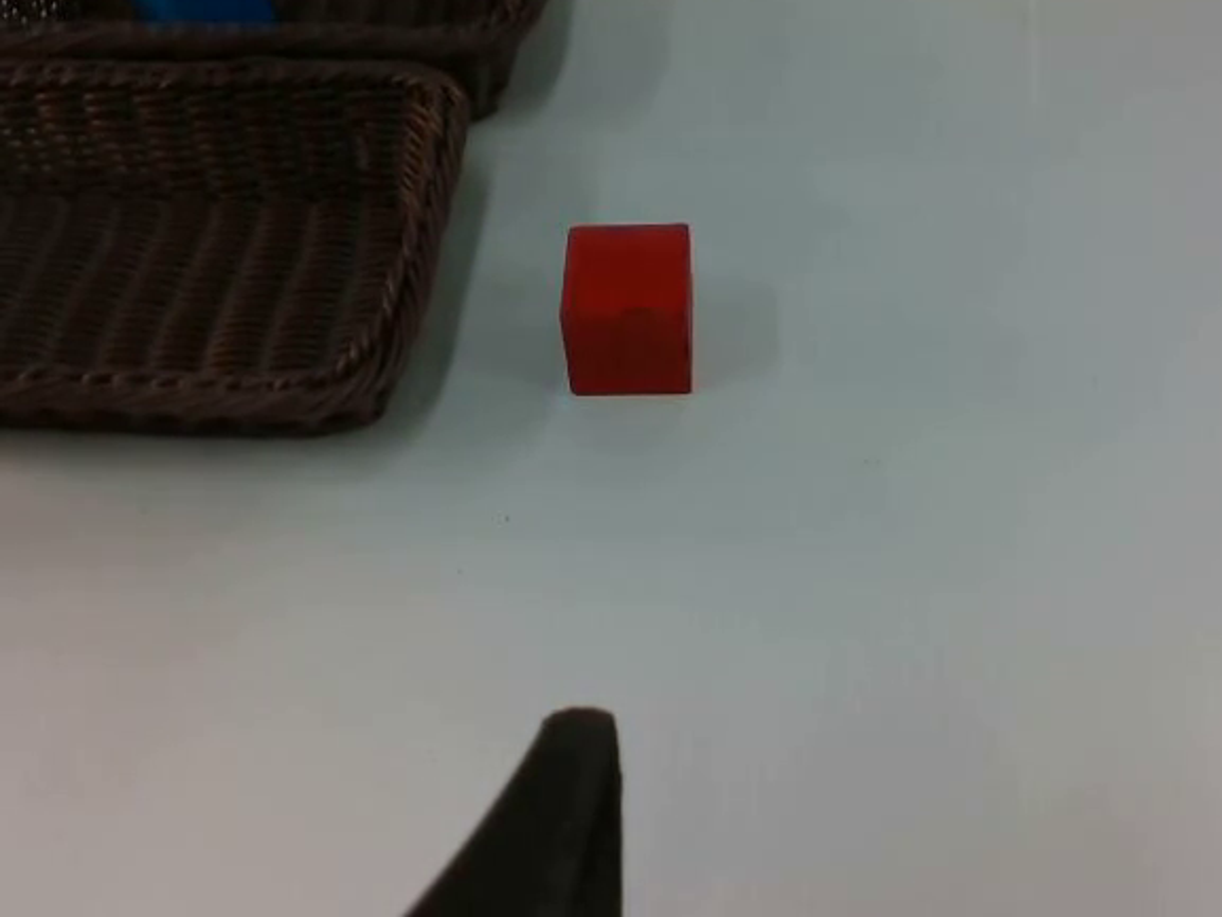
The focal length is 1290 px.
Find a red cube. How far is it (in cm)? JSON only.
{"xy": [625, 310], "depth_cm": 48.2}
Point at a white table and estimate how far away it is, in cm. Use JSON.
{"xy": [994, 536], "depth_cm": 46.8}
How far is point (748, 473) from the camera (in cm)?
49.2
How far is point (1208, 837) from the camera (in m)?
0.40
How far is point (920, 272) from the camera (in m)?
0.56
